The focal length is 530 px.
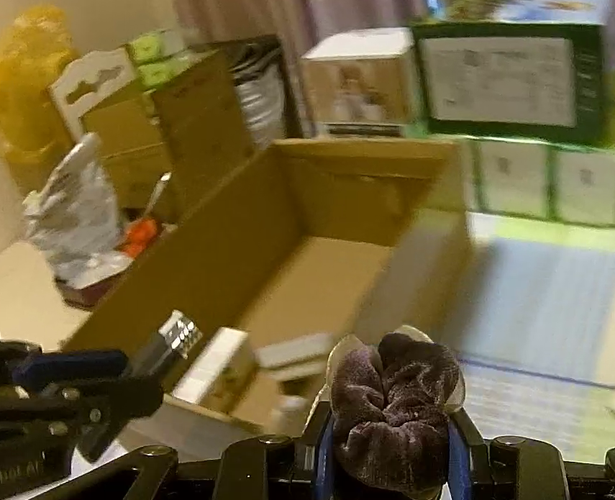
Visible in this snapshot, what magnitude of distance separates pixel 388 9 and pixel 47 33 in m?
1.082

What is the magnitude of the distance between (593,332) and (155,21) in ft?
6.829

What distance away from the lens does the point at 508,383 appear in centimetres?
40.5

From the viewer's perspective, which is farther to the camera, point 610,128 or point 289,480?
point 610,128

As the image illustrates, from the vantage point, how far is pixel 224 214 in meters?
0.538

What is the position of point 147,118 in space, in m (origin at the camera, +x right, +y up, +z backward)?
(-0.405, 0.328, -1.279)

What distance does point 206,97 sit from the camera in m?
1.461

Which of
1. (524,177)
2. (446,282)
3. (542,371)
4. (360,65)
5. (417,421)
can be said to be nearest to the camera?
(417,421)

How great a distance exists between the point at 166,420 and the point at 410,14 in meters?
1.533

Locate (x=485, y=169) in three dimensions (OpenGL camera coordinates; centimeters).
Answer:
(19.4, 9.1, -57.0)

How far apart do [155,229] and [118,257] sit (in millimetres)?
116

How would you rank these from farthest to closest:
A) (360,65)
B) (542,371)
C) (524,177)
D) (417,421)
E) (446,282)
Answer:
1. (360,65)
2. (524,177)
3. (446,282)
4. (542,371)
5. (417,421)

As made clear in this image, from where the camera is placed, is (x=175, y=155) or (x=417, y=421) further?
(x=175, y=155)

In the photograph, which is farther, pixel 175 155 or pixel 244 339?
pixel 175 155

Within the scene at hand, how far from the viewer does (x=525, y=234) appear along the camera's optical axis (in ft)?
1.821

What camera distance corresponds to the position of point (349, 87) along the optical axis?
2.114ft

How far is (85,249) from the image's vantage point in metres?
1.258

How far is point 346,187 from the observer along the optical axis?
579 mm

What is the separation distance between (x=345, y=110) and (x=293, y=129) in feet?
4.231

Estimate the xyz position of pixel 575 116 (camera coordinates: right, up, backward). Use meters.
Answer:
(0.262, 0.139, -0.480)

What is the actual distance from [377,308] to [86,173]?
110.6cm

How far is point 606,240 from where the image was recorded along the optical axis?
508 millimetres

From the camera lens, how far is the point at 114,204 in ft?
4.308
